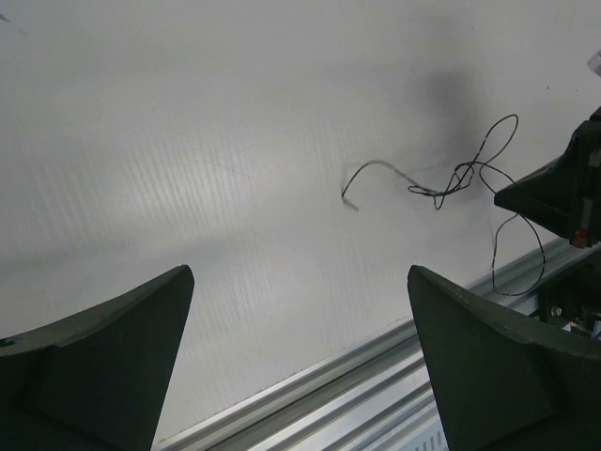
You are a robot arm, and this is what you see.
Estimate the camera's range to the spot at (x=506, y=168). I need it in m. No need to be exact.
0.41 m
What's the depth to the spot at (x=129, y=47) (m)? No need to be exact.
0.22 m
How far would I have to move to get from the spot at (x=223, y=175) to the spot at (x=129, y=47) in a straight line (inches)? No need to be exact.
4 in
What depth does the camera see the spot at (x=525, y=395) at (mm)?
71 mm
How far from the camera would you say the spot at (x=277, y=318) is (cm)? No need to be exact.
29 cm
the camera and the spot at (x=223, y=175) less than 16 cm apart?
no
